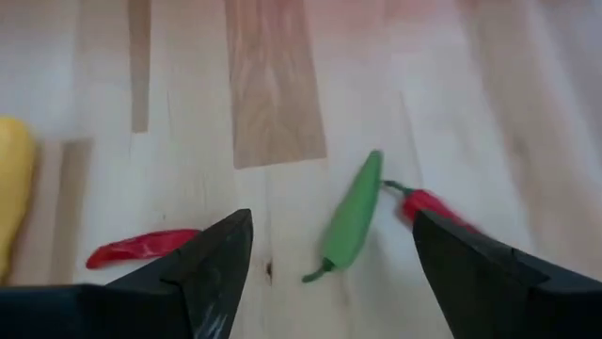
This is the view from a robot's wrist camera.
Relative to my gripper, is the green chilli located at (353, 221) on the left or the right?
right
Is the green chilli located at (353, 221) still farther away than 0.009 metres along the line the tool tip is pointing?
yep
